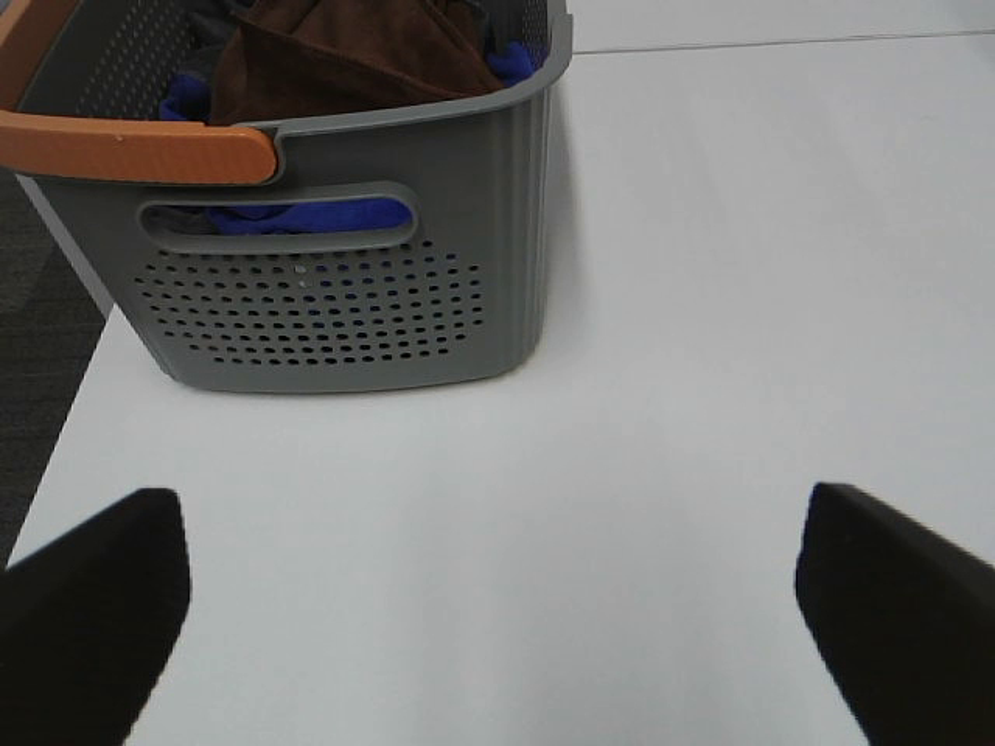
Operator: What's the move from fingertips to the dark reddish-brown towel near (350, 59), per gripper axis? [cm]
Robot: Left by 7.6 centimeters, up by 6.5 centimeters and forward by 36.3 centimeters.
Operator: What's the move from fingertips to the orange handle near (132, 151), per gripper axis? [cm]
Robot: Left by 13.8 centimeters, up by 3.4 centimeters and forward by 20.9 centimeters.
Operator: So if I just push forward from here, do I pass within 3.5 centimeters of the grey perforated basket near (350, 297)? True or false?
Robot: False.
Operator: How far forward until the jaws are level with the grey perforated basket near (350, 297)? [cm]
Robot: About 26.4 centimeters.
